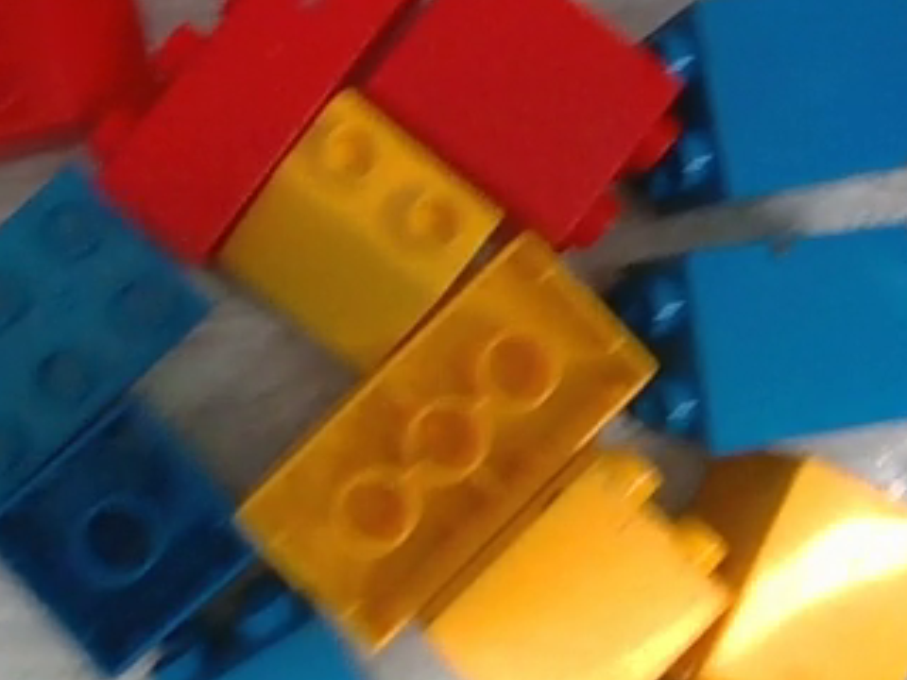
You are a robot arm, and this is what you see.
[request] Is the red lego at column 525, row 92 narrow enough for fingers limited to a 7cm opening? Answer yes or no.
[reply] yes
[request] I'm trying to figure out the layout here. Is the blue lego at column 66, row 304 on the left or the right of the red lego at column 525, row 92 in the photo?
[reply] left
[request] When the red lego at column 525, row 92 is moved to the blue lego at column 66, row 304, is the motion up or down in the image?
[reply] down
